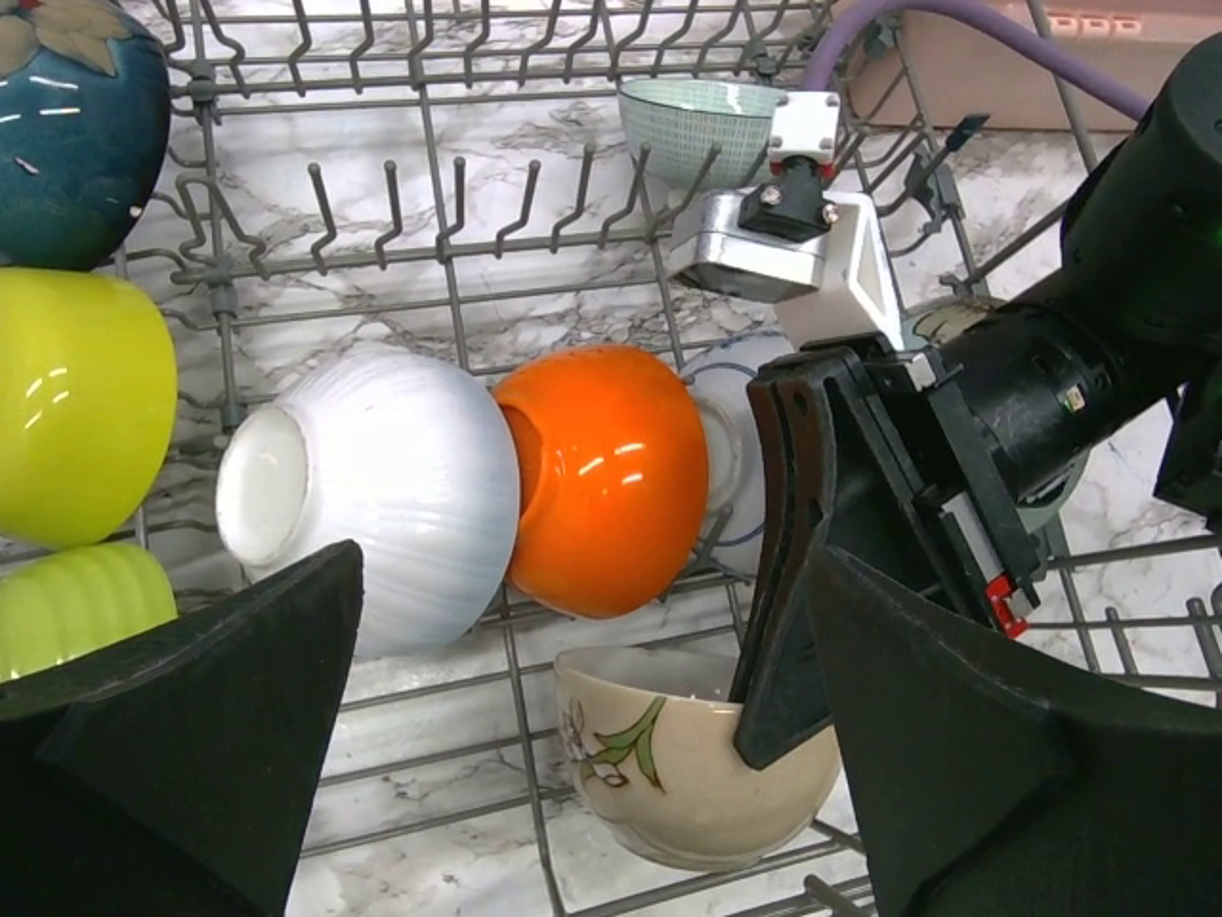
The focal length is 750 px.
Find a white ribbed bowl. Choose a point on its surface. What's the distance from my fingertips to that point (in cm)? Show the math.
Where the fingertips would meet: pixel (583, 562), depth ≈ 14.9 cm
White ribbed bowl: pixel (384, 453), depth ≈ 24.5 cm
Forward = object depth - fingertip depth = 24.5 - 14.9 = 9.6 cm
Right of the fingertips ≈ -6.9 cm
Down from the fingertips ≈ -2.3 cm
Straight-line distance = sqrt(forward^2 + right^2 + down^2) = sqrt(9.6^2 + (-6.9)^2 + (-2.3)^2) = 12.0 cm
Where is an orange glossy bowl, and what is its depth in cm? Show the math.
Location: (604, 425)
Edge pixels: (595, 346), (615, 615)
Span in pixels = sqrt((615 - 595)^2 + (615 - 346)^2) = 270 px
Actual span ≈ 10.7 cm
Distance from the camera = focal length * actual span / span in pixels = 750 * 10.7 / 270 = 29.7 cm
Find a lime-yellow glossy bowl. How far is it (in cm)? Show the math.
Location: (86, 348)
Edge pixels: (88, 276), (88, 543)
Span in pixels = 543 - 276 = 267 px
Actual span ≈ 10.0 cm
Distance from the camera = focal length * actual span / span in pixels = 750 * 10.0 / 267 = 28.1 cm
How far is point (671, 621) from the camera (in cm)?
39.0
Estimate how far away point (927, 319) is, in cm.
32.1
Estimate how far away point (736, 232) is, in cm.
21.8
